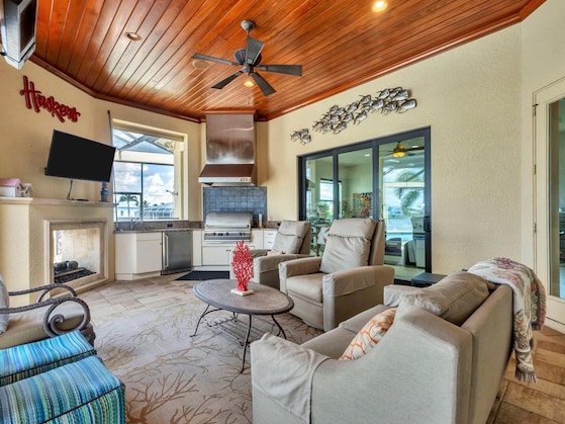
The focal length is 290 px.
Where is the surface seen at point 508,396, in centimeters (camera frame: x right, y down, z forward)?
(133, 108, 166)

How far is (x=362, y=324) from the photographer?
1681 mm

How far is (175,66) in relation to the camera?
370 centimetres

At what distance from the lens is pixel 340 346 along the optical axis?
1.43 m

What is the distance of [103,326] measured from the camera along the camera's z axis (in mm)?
2823

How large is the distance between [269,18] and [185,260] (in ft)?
13.2

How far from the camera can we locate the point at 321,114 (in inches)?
185

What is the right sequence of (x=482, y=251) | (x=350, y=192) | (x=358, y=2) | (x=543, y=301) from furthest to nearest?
(x=350, y=192), (x=482, y=251), (x=358, y=2), (x=543, y=301)

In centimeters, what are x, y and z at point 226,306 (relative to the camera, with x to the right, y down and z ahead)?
(-39, 67, 208)

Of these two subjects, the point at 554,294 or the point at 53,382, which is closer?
the point at 53,382

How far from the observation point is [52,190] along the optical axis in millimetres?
3802

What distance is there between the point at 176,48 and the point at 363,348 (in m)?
3.52

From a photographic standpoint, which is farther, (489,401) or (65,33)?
(65,33)

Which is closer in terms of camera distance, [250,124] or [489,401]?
[489,401]

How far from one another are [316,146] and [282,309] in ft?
10.9

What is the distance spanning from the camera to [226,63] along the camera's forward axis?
2808 mm

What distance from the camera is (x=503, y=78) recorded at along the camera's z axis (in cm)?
287

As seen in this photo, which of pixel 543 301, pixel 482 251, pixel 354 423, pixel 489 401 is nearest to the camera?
pixel 354 423

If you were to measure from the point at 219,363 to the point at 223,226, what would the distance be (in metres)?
3.34

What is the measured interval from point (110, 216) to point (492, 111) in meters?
5.30

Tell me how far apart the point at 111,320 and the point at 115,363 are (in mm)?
994

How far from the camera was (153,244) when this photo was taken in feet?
16.0

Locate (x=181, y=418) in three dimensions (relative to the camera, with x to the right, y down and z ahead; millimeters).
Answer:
(-536, 1098, 1561)
